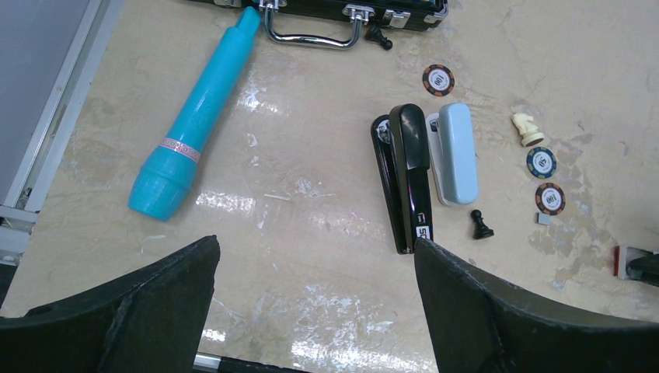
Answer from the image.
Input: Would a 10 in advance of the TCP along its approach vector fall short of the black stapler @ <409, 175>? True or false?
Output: false
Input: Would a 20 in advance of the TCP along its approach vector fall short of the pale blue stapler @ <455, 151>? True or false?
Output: false
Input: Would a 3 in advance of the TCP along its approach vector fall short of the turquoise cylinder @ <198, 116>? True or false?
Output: true
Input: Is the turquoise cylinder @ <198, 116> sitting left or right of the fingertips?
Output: left
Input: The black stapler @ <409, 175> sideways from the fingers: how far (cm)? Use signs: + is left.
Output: -8
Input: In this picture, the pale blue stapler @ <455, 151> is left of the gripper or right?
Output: right
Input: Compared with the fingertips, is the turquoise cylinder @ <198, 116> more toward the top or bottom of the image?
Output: top
